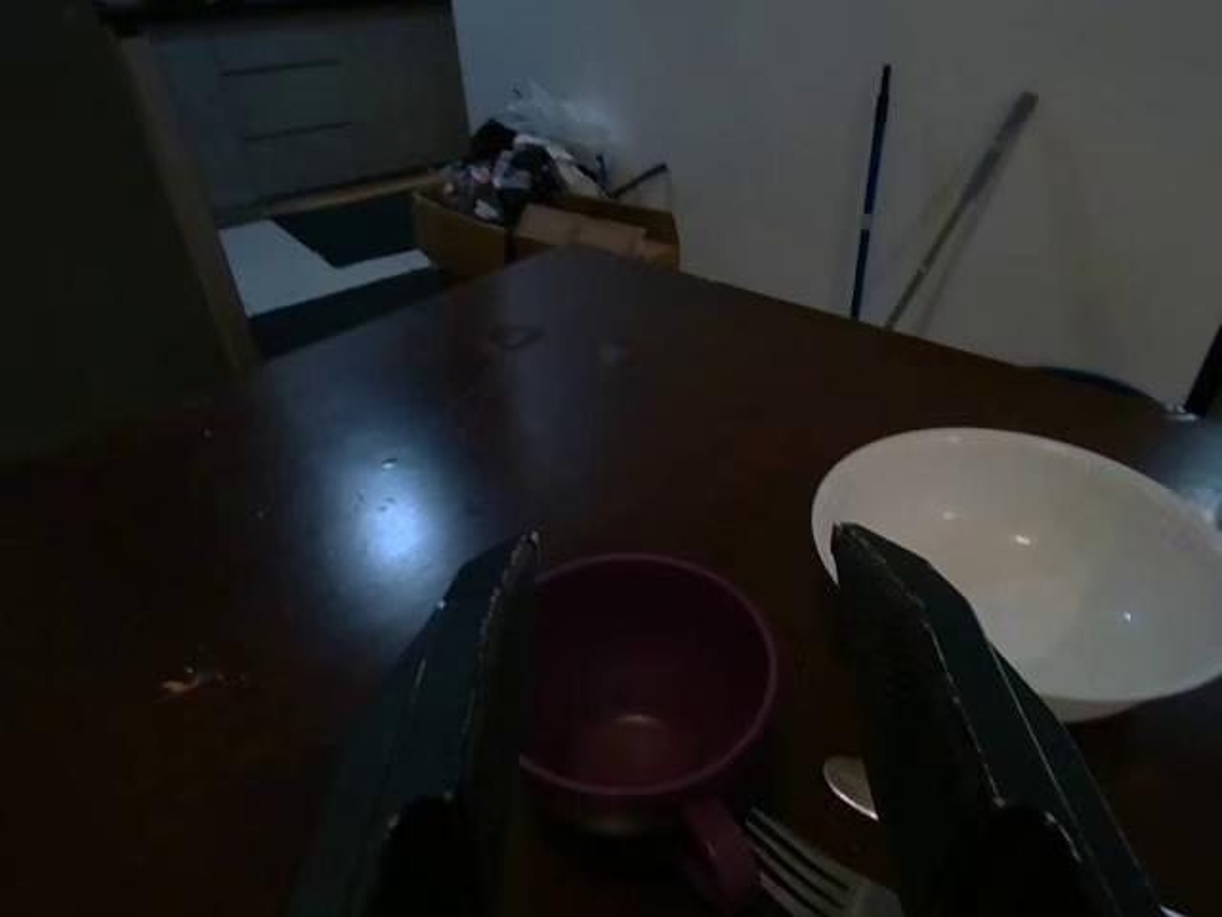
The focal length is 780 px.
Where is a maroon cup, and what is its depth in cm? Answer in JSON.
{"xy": [646, 684], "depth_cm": 29.4}
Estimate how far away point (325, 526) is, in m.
0.413
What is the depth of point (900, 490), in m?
0.355
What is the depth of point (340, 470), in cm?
45.6
